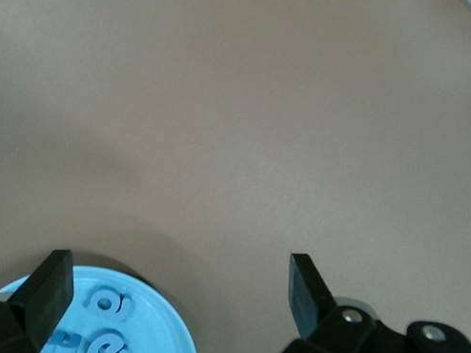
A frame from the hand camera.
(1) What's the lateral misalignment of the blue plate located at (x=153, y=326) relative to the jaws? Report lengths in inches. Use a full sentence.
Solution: The left-right offset of the blue plate located at (x=153, y=326) with respect to the end effector is 1.3 in left.
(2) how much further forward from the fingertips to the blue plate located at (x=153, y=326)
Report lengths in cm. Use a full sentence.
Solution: To be level with the blue plate located at (x=153, y=326), the gripper must still advance 13.4 cm.
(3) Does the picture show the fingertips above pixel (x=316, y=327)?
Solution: Yes.
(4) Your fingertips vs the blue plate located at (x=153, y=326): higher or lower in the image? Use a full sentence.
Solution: In the image, the fingertips appear higher than the blue plate located at (x=153, y=326).
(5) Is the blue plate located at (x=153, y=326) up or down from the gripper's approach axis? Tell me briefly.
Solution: It's down in the gripper's frame.
